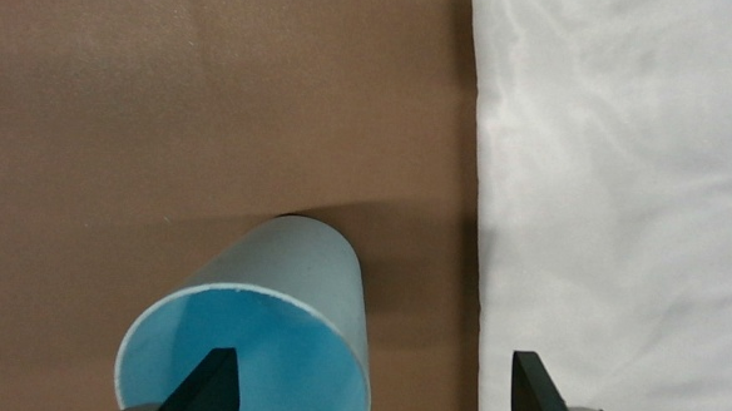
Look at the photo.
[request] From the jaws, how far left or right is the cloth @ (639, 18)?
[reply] 98 mm to the right.
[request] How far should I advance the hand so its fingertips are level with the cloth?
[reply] 27 mm.
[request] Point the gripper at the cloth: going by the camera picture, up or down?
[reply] Up.
